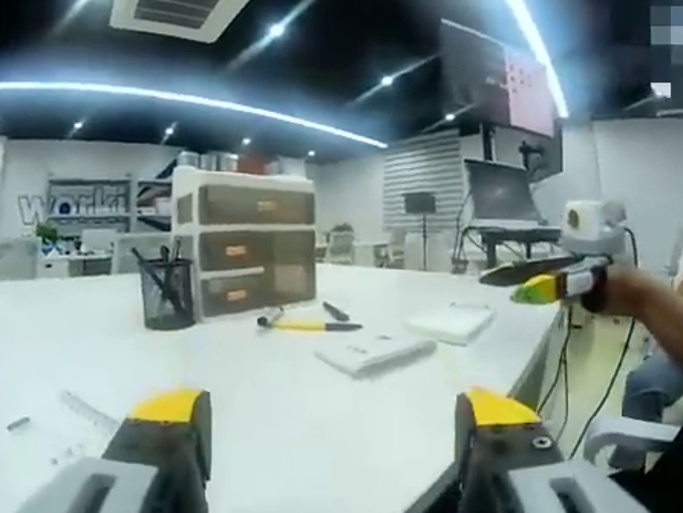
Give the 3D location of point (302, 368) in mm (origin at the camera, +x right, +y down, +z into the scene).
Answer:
(-38, 111, 305)

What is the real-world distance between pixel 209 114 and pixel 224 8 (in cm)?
281.8

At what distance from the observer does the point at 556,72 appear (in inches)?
105.72

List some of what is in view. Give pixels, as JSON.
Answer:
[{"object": "black mesh pen cup", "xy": [166, 293]}]

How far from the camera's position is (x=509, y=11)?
194.0 cm

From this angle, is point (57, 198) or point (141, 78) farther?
point (57, 198)

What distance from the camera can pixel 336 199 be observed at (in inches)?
242.22

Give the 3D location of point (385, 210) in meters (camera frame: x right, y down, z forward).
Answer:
(0.772, -0.806, 5.640)

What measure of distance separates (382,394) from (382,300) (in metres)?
0.379

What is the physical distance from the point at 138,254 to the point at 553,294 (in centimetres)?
51.6

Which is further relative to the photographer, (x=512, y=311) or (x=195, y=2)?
(x=195, y=2)

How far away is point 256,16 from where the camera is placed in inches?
85.30

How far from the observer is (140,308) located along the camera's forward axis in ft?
1.695

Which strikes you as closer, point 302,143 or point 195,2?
point 195,2

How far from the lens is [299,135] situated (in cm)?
536.1

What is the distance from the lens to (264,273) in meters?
0.520

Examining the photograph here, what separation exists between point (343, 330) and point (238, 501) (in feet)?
1.035

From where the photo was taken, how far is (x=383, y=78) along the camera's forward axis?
3425mm
